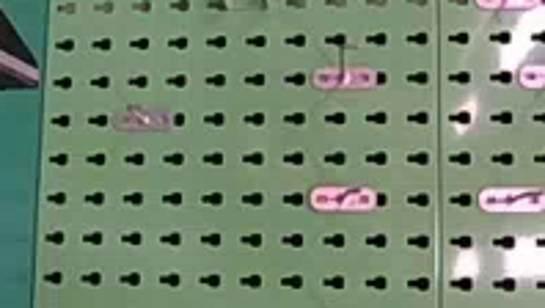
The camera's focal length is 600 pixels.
is the camera less than 40 cm away from pixel (375, 56)
(Y/N) -> N
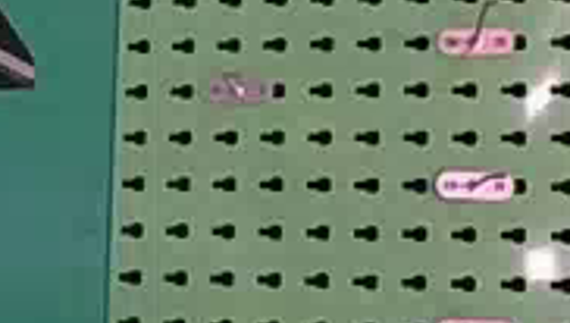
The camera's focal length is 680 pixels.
is the camera less than 90 cm away from pixel (424, 98)
(Y/N) -> Y
